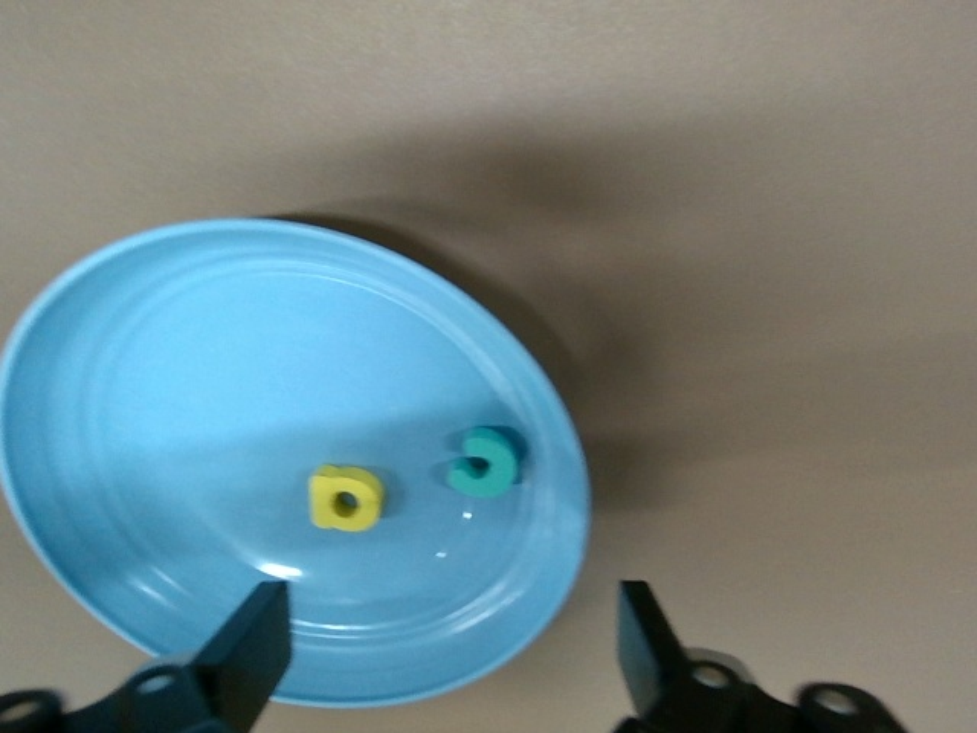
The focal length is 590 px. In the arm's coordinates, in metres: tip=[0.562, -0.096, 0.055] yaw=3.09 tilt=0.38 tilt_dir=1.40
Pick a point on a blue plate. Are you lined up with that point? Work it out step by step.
Blue plate: at (183, 384)
Where the gripper would land: (469, 487)
Offset right in the picture ≈ -0.097 m
Offset up in the picture ≈ 0.037 m
Picture right, in the arm's axes = (cos(yaw), sin(yaw)) = (cos(3.09), sin(3.09)) = (-0.999, 0.052)
Picture up, in the arm's axes = (-sin(yaw), cos(yaw)) = (-0.052, -0.999)
Move = offset right · picture right + offset up · picture up = -0.097 · (-0.999, 0.052) + 0.037 · (-0.052, -0.999) = (0.095, -0.042) m
Target = tip + move = (0.562, -0.096) + (0.095, -0.042) = (0.657, -0.138) m
Distance to move = √(0.095² + (-0.042)²) = 0.104 m
Lined up (within 0.02 m)? 0.104 ≥ 0.02, so no
